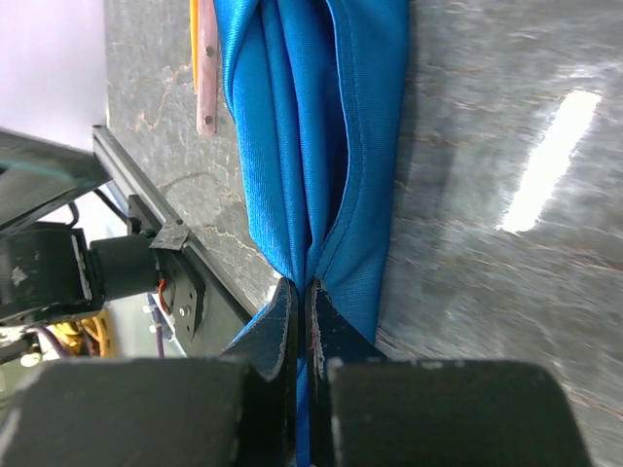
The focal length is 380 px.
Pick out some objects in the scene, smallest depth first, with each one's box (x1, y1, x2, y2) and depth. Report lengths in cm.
- pink plastic strip: [197, 0, 218, 136]; 26.2 cm
- yellow plastic strip: [190, 0, 200, 93]; 27.3 cm

